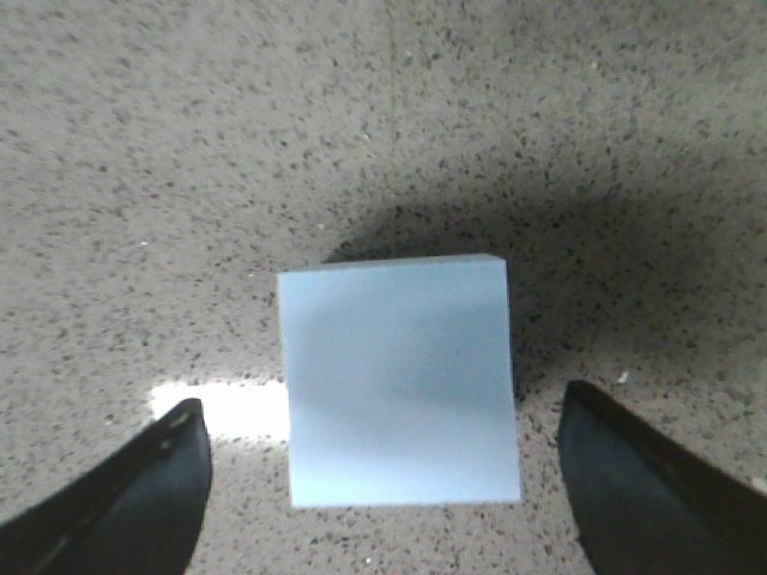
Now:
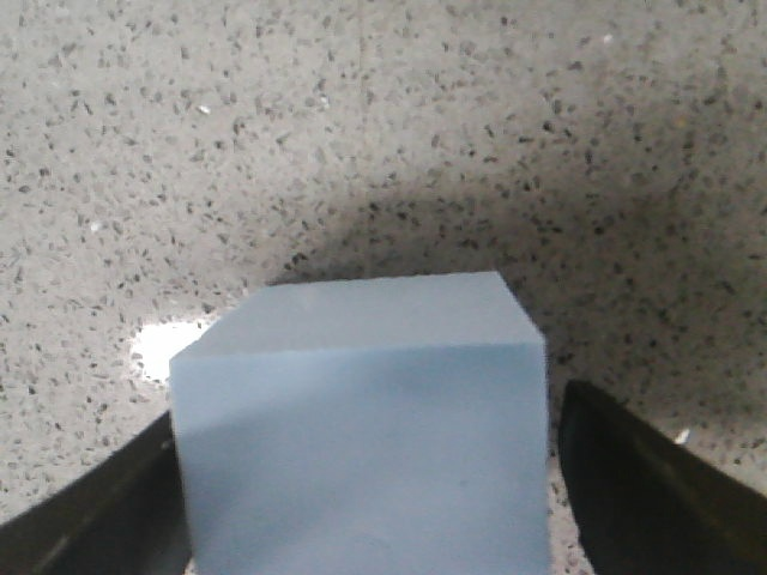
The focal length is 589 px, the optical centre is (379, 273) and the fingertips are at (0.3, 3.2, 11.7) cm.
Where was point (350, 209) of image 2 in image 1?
[382, 210]
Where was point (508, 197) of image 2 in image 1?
[492, 202]
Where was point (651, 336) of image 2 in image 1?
[596, 301]
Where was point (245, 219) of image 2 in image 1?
[308, 217]
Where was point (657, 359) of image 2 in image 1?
[601, 318]
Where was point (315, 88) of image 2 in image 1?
[361, 129]
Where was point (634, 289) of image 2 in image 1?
[582, 266]
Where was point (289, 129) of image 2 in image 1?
[342, 156]
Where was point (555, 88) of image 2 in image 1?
[522, 129]
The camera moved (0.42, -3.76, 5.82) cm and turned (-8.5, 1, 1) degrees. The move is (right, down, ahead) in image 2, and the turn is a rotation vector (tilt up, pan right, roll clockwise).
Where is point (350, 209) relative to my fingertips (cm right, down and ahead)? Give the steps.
Same point in image 1: (382, 210)
Lens distortion: small
Without the rotation = (382, 210) rotated by (8.5, -1, -1) degrees = (370, 120)
Disparity in y = 120 − 209 = -89 px
Pixels from centre = 120 − 273 = -153 px
Depth = (focal length × move down − pixels from centre × move ahead) ÷ disparity = (589 × (-3.76) − (-153) × 5.82) ÷ (-89) = (-2214.64 − (-890.46)) ÷ (-89) = -1324.18 ÷ (-89) = 14.9 cm
Right of the camera = (x − centre x) × depth ÷ focal length = (350 − 379) × 14.9 ÷ 589 = -0.7 cm
Down from the camera = (y − centre y) × depth ÷ focal length = (209 − 273) × 14.9 ÷ 589 = -1.6 cm
From the fingertips = (right, down, depth) − fingertips = (-0.7, -1.6, 14.9) − (0.3, 3.2, 11.7) = (-1.0, -4.8, 3.2) cm
Between the fingers? no
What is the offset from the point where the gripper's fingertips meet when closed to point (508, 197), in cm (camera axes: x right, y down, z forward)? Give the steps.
Same point in image 1: (492, 202)
Lens distortion: small
Without the rotation = (492, 202) rotated by (8.5, -1, -1) degrees = (482, 109)
Disparity in y = 109 − 197 = -88 px
Pixels from centre = 109 − 273 = -164 px
Depth = (focal length × move down − pixels from centre × move ahead) ÷ disparity = (589 × (-3.76) − (-164) × 5.82) ÷ (-88) = (-2214.64 − (-954.48)) ÷ (-88) = -1260.16 ÷ (-88) = 14.3 cm
Right of the camera = (x − centre x) × depth ÷ focal length = (508 − 379) × 14.3 ÷ 589 = 3.1 cm
Down from the camera = (y − centre y) × depth ÷ focal length = (197 − 273) × 14.3 ÷ 589 = -1.8 cm
From the fingertips = (right, down, depth) − fingertips = (3.1, -1.8, 14.3) − (0.3, 3.2, 11.7) = (2.8, -5.0, 2.6) cm
Between the fingers? no
